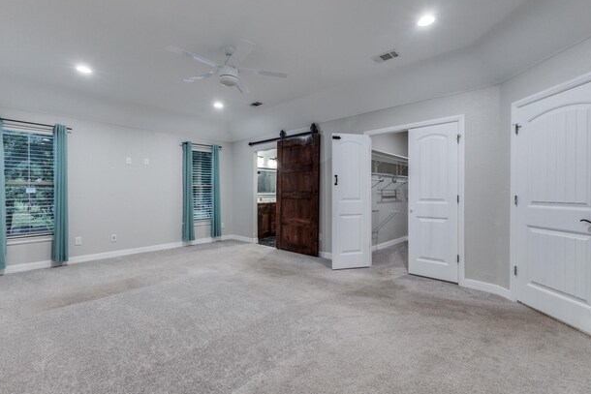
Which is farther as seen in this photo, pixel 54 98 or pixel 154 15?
pixel 54 98

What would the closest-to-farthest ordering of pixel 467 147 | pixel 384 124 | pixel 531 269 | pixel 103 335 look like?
pixel 103 335 < pixel 531 269 < pixel 467 147 < pixel 384 124

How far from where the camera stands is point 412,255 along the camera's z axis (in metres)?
3.93

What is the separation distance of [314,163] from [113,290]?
353 centimetres

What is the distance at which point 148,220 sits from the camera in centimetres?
554

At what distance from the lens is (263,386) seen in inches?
65.1

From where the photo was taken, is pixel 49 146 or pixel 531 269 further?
pixel 49 146

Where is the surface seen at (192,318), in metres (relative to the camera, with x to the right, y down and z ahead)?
(-0.96, 1.14, 2.57)

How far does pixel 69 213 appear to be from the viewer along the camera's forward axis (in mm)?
4582

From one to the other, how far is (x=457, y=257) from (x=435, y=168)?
46.1 inches

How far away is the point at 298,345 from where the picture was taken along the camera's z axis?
6.90 ft

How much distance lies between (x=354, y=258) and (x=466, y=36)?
3080 mm

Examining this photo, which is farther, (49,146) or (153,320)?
(49,146)

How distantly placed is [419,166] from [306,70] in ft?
6.64

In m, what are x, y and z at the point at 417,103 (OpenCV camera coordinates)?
(1.69, -1.31, 3.85)

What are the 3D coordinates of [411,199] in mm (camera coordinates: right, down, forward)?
(1650, 40, 3939)

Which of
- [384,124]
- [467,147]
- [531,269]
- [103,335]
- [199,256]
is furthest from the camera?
[199,256]

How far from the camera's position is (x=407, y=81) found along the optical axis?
12.0ft

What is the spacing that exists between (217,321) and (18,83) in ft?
14.2

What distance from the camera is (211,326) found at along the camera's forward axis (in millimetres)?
2422

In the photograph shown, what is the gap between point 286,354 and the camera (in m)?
1.98

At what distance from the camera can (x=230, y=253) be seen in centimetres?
534

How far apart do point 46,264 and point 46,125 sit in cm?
222
